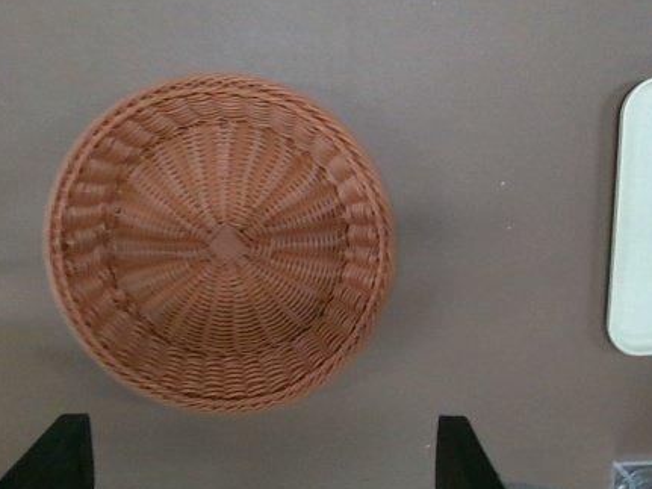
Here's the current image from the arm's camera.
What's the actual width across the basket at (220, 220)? Probably around 0.289 m.
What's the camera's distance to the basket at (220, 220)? 0.529 m, roughly.
